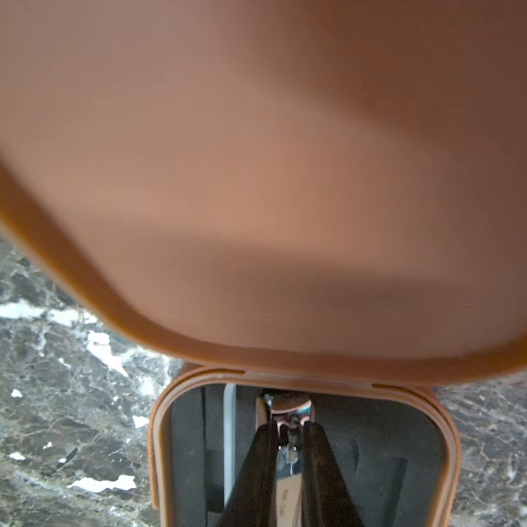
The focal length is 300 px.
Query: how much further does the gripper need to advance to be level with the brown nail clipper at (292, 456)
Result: The brown nail clipper at (292, 456) is 0.7 cm ahead.
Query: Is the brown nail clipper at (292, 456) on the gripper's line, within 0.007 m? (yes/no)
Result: no
